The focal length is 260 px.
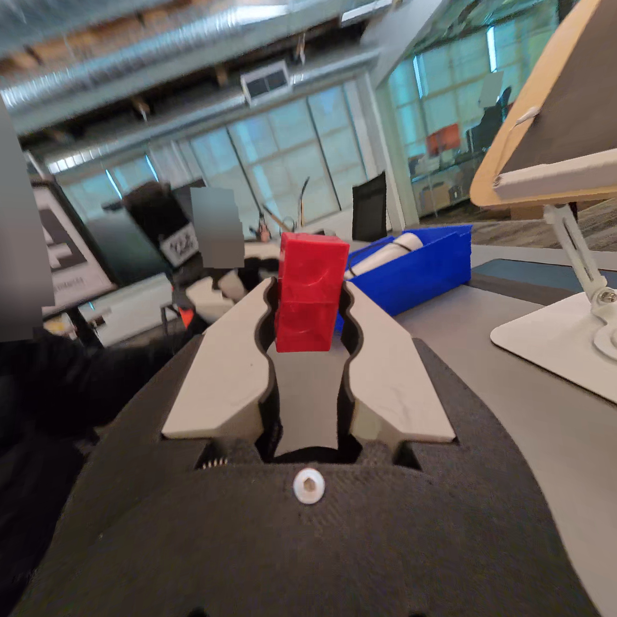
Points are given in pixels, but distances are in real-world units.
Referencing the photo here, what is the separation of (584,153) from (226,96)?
488.1 centimetres

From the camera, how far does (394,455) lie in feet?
0.215

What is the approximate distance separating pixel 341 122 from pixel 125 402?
579.5cm

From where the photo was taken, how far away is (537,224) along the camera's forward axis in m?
2.665

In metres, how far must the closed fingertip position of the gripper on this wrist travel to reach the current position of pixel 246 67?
5.263

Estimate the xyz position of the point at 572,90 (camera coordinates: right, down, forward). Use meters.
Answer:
(0.243, -0.200, 0.238)

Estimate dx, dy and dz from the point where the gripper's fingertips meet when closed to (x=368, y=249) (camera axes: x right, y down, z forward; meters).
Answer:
(0.148, -0.131, 0.484)

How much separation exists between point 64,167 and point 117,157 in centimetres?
83.5

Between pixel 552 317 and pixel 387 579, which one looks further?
pixel 552 317

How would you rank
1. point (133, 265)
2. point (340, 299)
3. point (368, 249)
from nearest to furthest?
point (340, 299)
point (368, 249)
point (133, 265)

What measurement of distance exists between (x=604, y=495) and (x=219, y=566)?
0.778 feet

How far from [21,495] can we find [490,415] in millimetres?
399

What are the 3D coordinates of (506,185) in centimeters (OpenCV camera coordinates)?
(19.1, -11.8, 24.9)

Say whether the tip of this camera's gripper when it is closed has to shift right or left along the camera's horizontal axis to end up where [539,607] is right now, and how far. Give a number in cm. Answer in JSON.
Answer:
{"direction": "right", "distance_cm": 3.3}

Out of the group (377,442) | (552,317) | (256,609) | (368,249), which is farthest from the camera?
(368,249)

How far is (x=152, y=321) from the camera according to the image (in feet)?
15.043

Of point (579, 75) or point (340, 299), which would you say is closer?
point (340, 299)

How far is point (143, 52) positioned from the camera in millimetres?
2424

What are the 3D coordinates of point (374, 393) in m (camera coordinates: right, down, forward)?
(0.019, 0.024, 0.072)

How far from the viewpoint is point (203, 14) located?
240.7cm

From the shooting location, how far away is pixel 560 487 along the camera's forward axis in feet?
0.550

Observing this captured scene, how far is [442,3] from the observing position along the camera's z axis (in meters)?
2.762

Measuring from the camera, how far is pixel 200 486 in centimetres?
4.9

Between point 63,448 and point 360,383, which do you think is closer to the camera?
point 360,383

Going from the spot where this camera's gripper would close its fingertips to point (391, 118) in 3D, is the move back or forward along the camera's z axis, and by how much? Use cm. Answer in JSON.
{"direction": "forward", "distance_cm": 444.1}

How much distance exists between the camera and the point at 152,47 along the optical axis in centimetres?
242.0

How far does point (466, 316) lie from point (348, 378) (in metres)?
0.381
